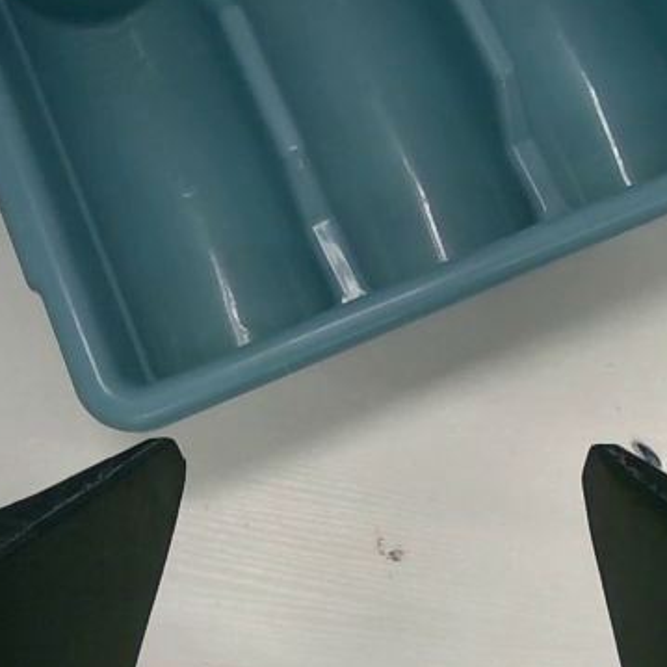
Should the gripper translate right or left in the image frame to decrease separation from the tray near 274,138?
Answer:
left
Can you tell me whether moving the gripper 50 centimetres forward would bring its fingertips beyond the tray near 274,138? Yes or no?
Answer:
yes
